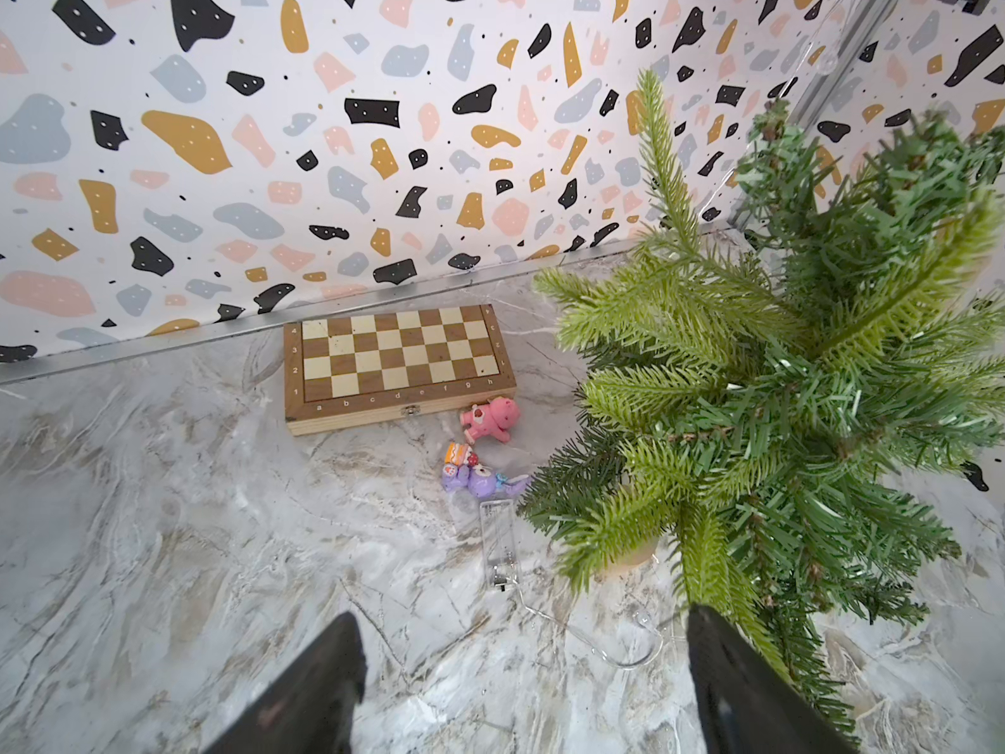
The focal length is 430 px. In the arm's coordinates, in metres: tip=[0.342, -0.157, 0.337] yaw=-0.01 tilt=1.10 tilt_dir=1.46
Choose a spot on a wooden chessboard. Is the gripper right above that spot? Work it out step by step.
Wooden chessboard: at (382, 367)
Going straight down, the gripper lands at: (457, 695)
Error right in the picture: about -0.109 m
Error up in the picture: about 0.276 m
Picture right, in the arm's axes = (cos(yaw), sin(yaw)) = (cos(-0.01), sin(-0.01)) = (1.000, -0.010)
Picture up, in the arm's axes = (-sin(yaw), cos(yaw)) = (0.010, 1.000)
Move = error right * picture right + error up * picture up = -0.109 * (1.000, -0.010) + 0.276 * (0.010, 1.000) = (-0.106, 0.277) m
Target = tip + move = (0.342, -0.157) + (-0.106, 0.277) = (0.236, 0.120) m
Distance to move = sqrt((-0.106)^2 + 0.277^2) = 0.297 m
Lined up (within 0.02 m)? 0.297 >= 0.02, so no
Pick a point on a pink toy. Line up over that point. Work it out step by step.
Pink toy: at (492, 417)
Going straight down, the gripper lands at: (457, 695)
Error right in the picture: about 0.015 m
Error up in the picture: about 0.235 m
Picture right, in the arm's axes = (cos(yaw), sin(yaw)) = (cos(-0.01), sin(-0.01)) = (1.000, -0.010)
Picture up, in the arm's axes = (-sin(yaw), cos(yaw)) = (0.010, 1.000)
Move = error right * picture right + error up * picture up = 0.015 * (1.000, -0.010) + 0.235 * (0.010, 1.000) = (0.017, 0.235) m
Target = tip + move = (0.342, -0.157) + (0.017, 0.235) = (0.359, 0.078) m
Distance to move = sqrt(0.017^2 + 0.235^2) = 0.236 m
Lined up before the move (within 0.02 m)? 0.236 >= 0.02, so no
